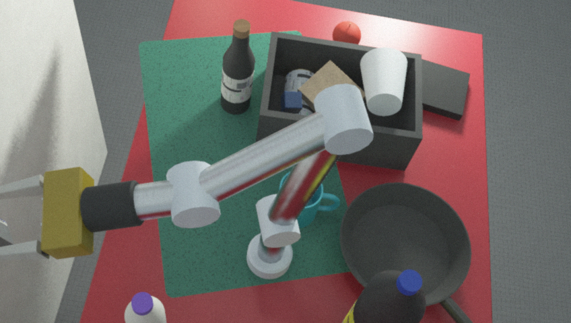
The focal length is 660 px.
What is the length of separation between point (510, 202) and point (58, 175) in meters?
1.827

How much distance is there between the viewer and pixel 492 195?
2.320m

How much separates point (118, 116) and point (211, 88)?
1.049m

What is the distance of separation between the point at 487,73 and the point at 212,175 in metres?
2.030

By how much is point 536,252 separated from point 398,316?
1.515 metres

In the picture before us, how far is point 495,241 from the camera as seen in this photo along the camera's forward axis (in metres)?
2.230

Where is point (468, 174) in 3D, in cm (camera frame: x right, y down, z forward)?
(36.7, 2.6, 131.8)

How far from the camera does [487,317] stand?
117.0cm

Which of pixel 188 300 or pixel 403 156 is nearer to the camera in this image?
pixel 188 300

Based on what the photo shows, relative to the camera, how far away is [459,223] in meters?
1.212

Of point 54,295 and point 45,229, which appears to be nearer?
point 45,229

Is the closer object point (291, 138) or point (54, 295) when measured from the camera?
point (291, 138)

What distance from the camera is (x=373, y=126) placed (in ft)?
3.941

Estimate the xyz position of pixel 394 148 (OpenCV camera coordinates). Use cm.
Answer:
(20.5, -2.5, 123.7)

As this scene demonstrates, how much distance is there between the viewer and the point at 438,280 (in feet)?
3.904

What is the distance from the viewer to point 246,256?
3.855 feet

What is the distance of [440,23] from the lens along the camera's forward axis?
270.6 centimetres
